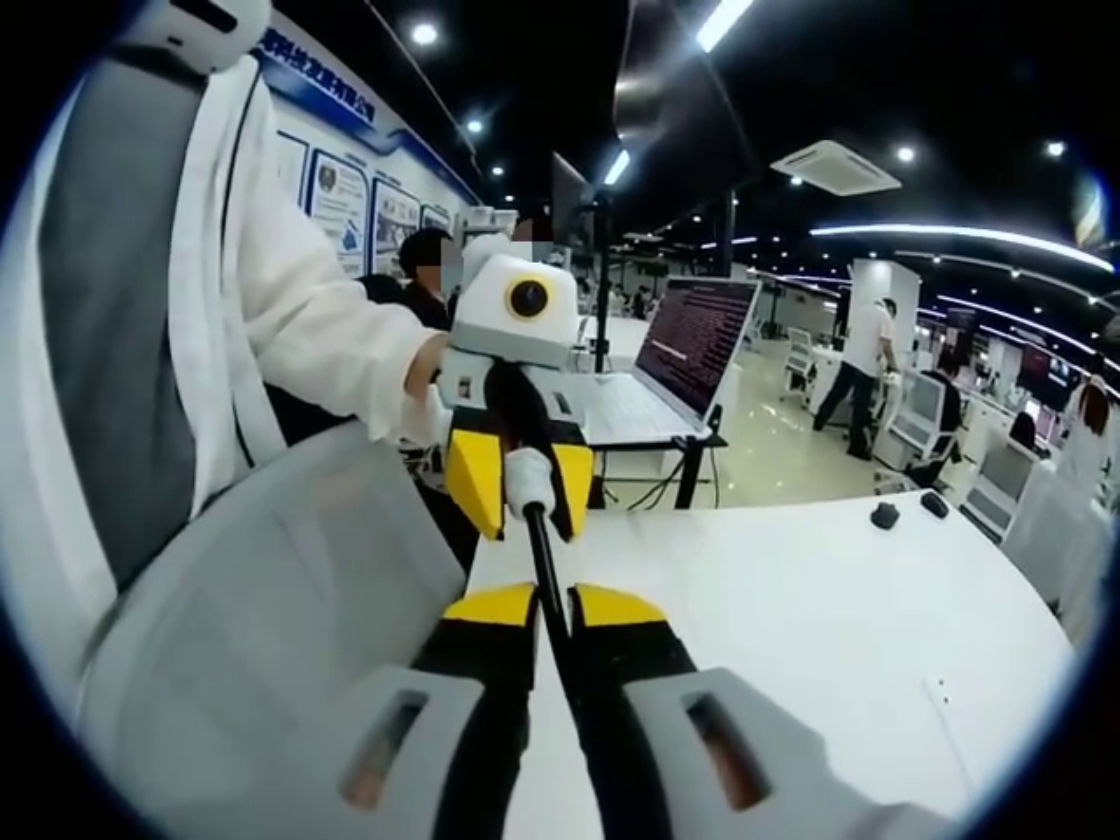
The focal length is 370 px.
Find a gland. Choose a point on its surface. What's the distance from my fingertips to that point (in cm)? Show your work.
Where the fingertips would meet: pixel (571, 591), depth ≈ 12.5 cm
Gland: pixel (531, 476), depth ≈ 14.4 cm
Ahead = object depth - fingertip depth = 14.4 - 12.5 = 1.9 cm
Right of the fingertips ≈ -1.5 cm
Down from the fingertips ≈ -4.0 cm
Distance = √(ahead² + right² + down²) = √(1.9² + (-1.5)² + (-4.0)²) = 4.7 cm
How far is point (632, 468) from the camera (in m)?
2.190
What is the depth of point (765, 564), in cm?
46.6
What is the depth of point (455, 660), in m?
0.063
